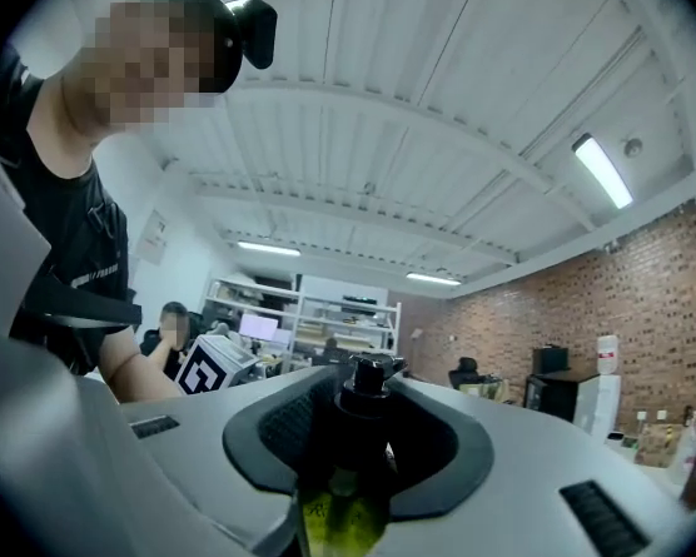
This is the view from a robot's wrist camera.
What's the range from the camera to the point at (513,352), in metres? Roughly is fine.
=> Somewhere near 3.19 m.
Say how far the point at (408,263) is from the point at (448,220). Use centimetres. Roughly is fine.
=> About 220 cm apart.
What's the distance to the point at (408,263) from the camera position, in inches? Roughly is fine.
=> Roughly 202 in.
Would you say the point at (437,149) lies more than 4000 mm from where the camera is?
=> no
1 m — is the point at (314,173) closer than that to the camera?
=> no
